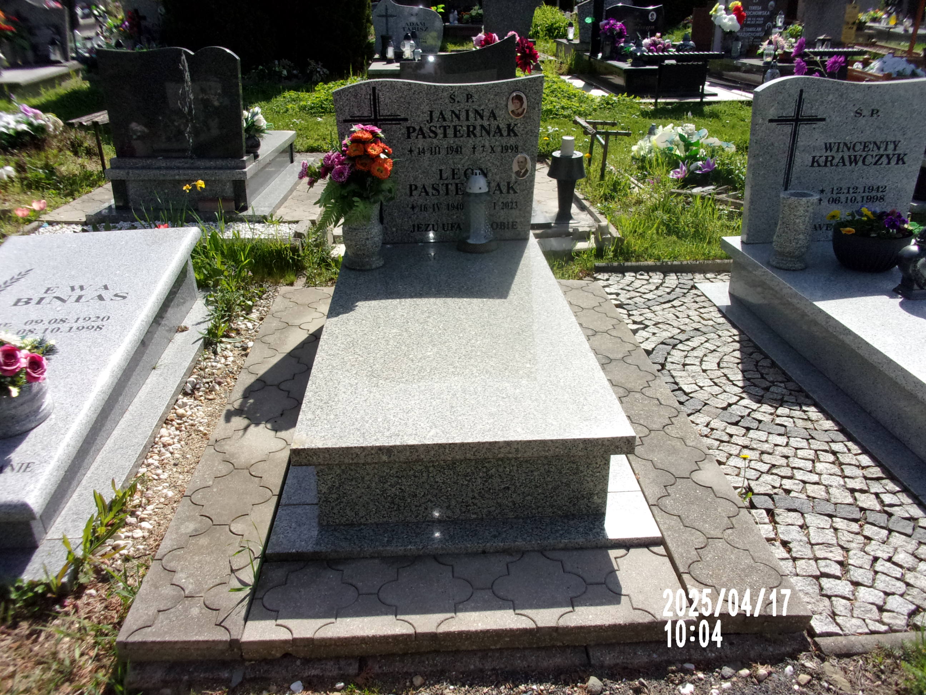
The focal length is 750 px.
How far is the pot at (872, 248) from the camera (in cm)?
306.3
